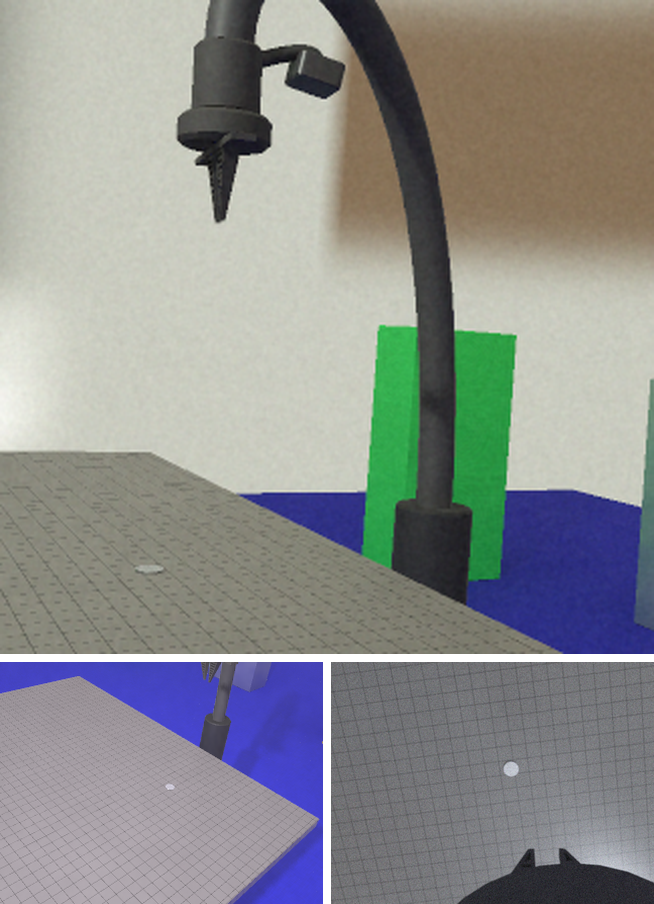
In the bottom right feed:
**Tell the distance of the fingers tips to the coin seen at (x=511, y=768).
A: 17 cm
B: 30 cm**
B: 30 cm

